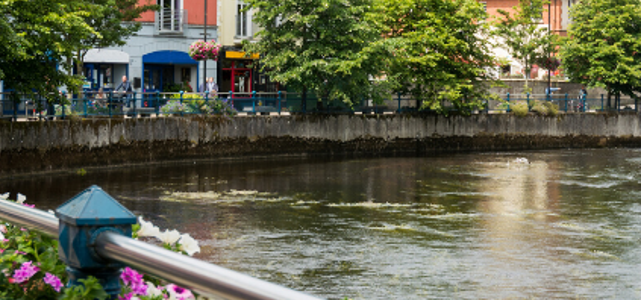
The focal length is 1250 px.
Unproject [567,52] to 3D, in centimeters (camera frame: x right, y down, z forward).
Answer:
(1331, -527, 6676)

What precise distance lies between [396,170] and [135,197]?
505 inches

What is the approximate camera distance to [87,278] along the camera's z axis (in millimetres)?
3235

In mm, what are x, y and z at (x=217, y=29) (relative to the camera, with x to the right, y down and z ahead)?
(-4764, -5579, 58030)

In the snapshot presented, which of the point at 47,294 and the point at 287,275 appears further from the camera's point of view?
the point at 287,275

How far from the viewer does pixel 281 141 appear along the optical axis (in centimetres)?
4810

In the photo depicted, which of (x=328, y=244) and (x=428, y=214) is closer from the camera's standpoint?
(x=328, y=244)

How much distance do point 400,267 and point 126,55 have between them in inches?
1385

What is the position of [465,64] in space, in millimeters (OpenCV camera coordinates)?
(6577, -3872, 56191)

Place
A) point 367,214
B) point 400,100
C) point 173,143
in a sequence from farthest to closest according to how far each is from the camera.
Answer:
point 400,100 → point 173,143 → point 367,214

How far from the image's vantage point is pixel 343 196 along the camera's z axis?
107 feet

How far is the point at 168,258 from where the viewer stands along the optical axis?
2846mm

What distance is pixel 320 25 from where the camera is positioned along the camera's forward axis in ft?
162

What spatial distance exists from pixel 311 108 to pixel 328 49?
2733 mm

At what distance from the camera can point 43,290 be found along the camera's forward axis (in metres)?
3.84

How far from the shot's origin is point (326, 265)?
20326 millimetres

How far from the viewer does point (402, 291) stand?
17.9 meters

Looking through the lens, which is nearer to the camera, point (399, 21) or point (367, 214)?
point (367, 214)

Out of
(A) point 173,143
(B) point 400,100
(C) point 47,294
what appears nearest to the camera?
(C) point 47,294

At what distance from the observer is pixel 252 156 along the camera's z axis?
154 feet

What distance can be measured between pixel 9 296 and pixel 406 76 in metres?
50.8

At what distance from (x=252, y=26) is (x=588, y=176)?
76.9 ft

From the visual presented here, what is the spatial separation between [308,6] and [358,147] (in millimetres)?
6097
